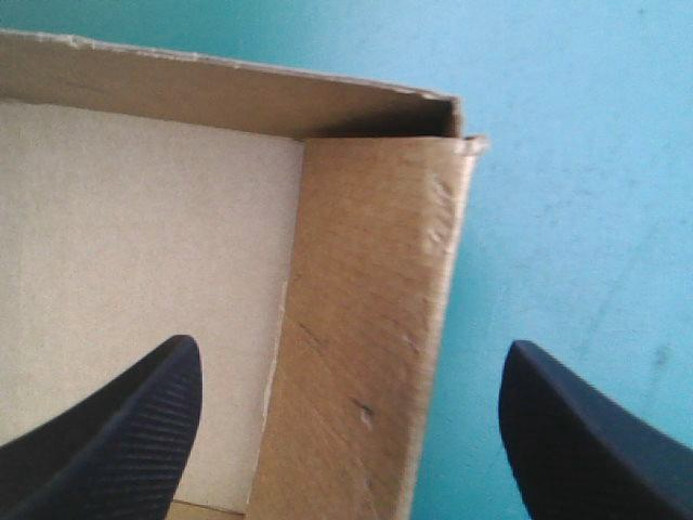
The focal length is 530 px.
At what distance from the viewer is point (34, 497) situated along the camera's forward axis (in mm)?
62

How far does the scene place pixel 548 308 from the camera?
0.769ft

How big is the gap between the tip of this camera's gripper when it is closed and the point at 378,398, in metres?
0.03

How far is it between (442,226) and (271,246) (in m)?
0.13

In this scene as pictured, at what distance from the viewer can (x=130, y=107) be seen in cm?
22.5

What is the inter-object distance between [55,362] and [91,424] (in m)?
0.21

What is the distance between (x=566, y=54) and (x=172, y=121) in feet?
0.57

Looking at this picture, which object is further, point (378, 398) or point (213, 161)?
point (213, 161)

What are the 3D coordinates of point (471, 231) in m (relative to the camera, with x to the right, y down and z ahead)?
(0.055, -0.002, 0.235)

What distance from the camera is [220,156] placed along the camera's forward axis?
243mm

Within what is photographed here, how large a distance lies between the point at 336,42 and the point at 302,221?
0.259ft

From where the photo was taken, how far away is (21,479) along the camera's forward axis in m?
0.07

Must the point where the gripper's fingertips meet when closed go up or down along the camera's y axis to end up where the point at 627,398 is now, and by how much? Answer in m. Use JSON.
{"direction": "down", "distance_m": 0.039}

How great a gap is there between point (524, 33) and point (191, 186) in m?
0.16

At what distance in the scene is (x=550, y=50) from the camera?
22.4cm

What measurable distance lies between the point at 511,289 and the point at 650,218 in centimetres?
6.4

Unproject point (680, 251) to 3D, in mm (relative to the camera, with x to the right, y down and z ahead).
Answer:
(141, 7, 227)

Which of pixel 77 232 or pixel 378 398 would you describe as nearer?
pixel 378 398

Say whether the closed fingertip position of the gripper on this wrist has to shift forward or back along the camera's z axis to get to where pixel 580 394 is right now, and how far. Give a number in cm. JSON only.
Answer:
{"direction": "back", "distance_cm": 2.8}

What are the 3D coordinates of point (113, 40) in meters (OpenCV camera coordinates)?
(-0.105, -0.088, 0.244)

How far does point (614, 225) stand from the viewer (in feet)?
0.75

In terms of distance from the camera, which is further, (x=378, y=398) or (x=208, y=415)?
(x=208, y=415)

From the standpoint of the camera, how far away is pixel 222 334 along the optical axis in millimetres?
250

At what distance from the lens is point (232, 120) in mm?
218

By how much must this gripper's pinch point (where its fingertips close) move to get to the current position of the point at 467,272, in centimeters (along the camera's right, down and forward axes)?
(5.3, -1.6, 11.4)
